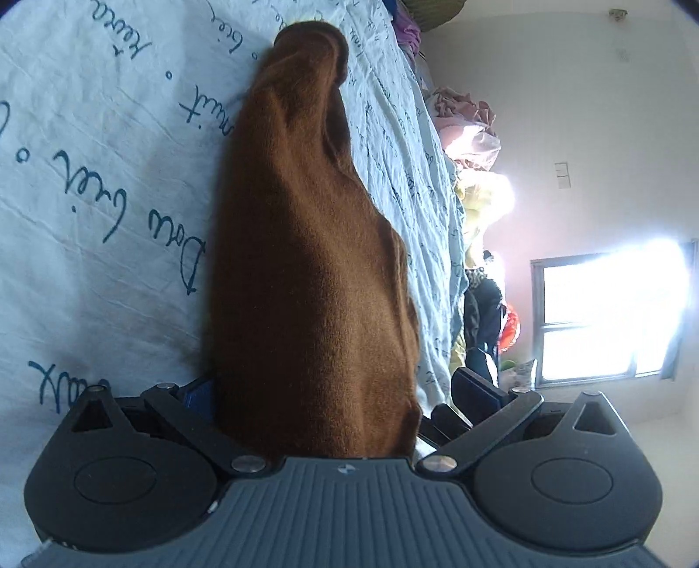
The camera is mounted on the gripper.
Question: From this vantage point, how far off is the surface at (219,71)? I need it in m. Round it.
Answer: 0.13

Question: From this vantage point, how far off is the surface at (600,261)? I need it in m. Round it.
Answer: 1.76

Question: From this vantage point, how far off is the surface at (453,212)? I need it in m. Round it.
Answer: 0.63

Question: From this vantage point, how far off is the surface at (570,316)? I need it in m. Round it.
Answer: 2.01

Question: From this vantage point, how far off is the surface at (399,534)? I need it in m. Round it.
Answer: 0.04

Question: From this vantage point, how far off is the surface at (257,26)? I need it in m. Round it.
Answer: 0.16

